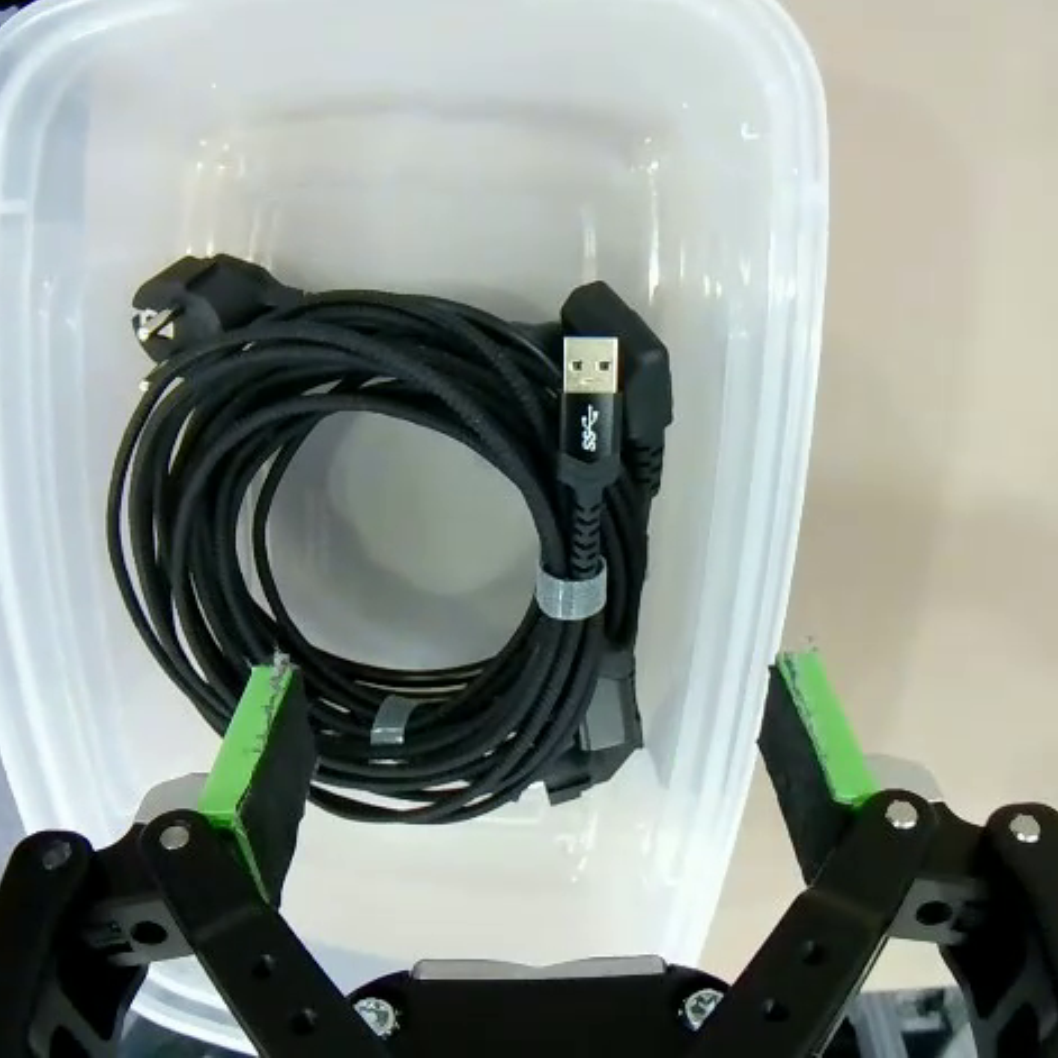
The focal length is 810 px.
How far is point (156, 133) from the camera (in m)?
0.219
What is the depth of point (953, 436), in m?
0.267
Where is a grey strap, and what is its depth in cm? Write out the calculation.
Location: (567, 598)
Opposite edges: (535, 596), (604, 588)
Size in the image = √((604 − 535)² + (596 − 588)²) = 69 px
Physical size ≈ 1.9 cm
Depth = focal length × physical size ÷ size in the image = 810 × 1.9 ÷ 69 = 22.3 cm
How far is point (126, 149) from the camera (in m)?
0.211
